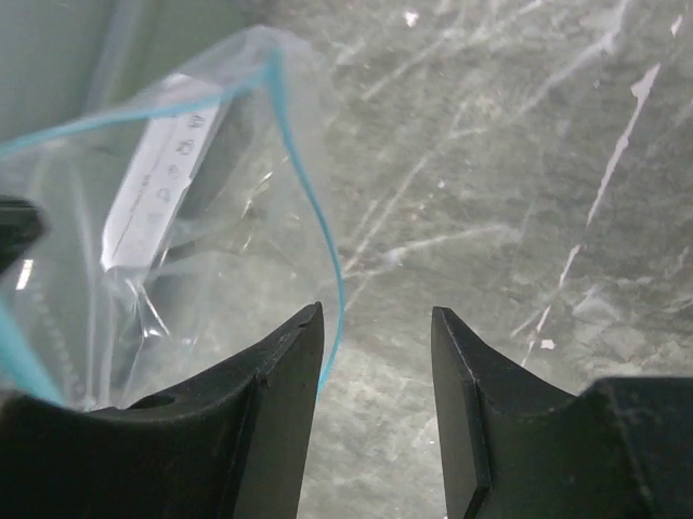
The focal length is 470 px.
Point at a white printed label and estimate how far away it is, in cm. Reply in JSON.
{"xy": [166, 161], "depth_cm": 40.6}
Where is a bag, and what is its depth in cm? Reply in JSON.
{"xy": [182, 256], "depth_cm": 42.8}
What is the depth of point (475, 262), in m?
0.31
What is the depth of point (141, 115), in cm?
38.7
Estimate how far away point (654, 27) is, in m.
0.28
